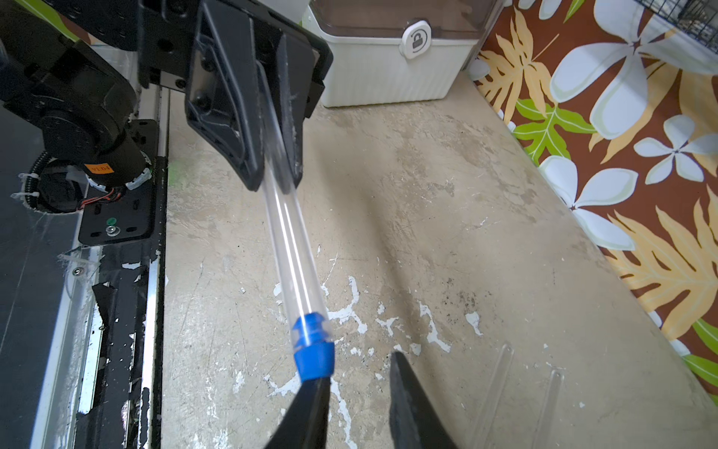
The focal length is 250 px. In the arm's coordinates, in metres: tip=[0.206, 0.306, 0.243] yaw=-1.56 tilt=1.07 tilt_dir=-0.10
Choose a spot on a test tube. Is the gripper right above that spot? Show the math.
Test tube: pixel (303, 298)
Where the gripper would land: (317, 393)
Offset right in the picture ~ -0.024 m
Offset up in the picture ~ 0.017 m
Picture right, in the arm's axes = (cos(yaw), sin(yaw)) = (cos(-1.56), sin(-1.56)) = (0.011, -1.000)
Picture up, in the arm's axes = (-sin(yaw), cos(yaw)) = (1.000, 0.011)
Move = offset right * picture right + offset up * picture up = -0.024 * (0.011, -1.000) + 0.017 * (1.000, 0.011) = (0.017, 0.024) m
Goal = tip + move = (0.206, 0.306) + (0.017, 0.024) = (0.223, 0.330) m
Distance to move = sqrt(0.017**2 + 0.024**2) = 0.029 m
Lined up (within 0.02 m)? 0.029 >= 0.02, so no
